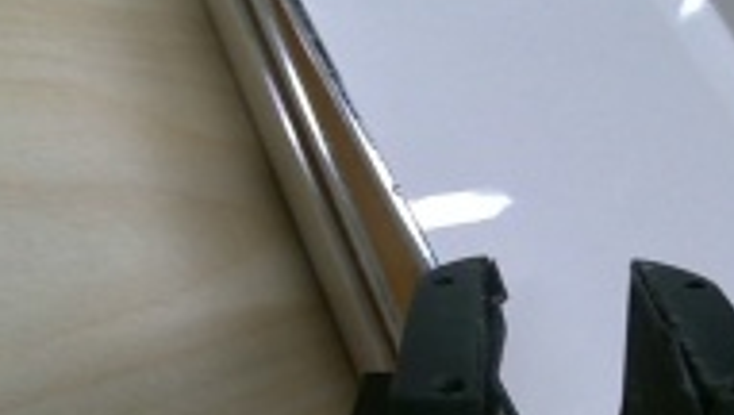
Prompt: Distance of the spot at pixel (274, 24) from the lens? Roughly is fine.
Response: 117 mm

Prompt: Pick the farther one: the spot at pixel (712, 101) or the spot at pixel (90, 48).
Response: the spot at pixel (712, 101)

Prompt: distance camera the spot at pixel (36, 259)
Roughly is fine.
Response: 124 mm

